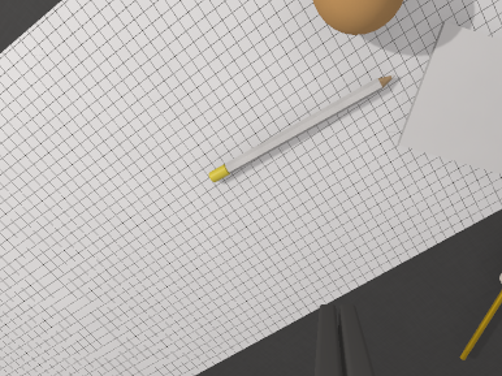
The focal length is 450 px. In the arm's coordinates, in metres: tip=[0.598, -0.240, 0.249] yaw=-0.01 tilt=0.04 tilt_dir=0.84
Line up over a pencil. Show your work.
Pencil: pixel (301, 128)
Going straight down, the gripper lands at: (310, 155)
Error right in the image ≈ -0.007 m
Error up in the image ≈ 0.021 m
Image right, in the arm's axes = (cos(yaw), sin(yaw)) = (cos(-0.01), sin(-0.01)) = (1.000, -0.010)
Image up, in the arm's axes = (-sin(yaw), cos(yaw)) = (0.010, 1.000)
Move = error right × image right + error up × image up = -0.007 × (1.000, -0.010) + 0.021 × (0.010, 1.000) = (-0.007, 0.021) m
New position = tip + move = (0.598, -0.240) + (-0.007, 0.021) = (0.591, -0.219) m
Length of the move = √((-0.007)² + 0.021²) = 0.022 m
Lined up before the move (within 0.02 m)? 0.022 ≥ 0.02, so no
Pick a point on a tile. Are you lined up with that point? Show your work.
Tile: pixel (476, 98)
Going straight down, the gripper lands at: (310, 155)
Error right in the image ≈ 0.115 m
Error up in the image ≈ 0.041 m
Image right, in the arm's axes = (cos(yaw), sin(yaw)) = (cos(-0.01), sin(-0.01)) = (1.000, -0.010)
Image up, in the arm's axes = (-sin(yaw), cos(yaw)) = (0.010, 1.000)
Move = error right × image right + error up × image up = 0.115 × (1.000, -0.010) + 0.041 × (0.010, 1.000) = (0.115, 0.040) m
New position = tip + move = (0.598, -0.240) + (0.115, 0.040) = (0.713, -0.200) m
Length of the move = √(0.115² + 0.040²) = 0.122 m
Lined up (within 0.02 m)? 0.122 ≥ 0.02, so no
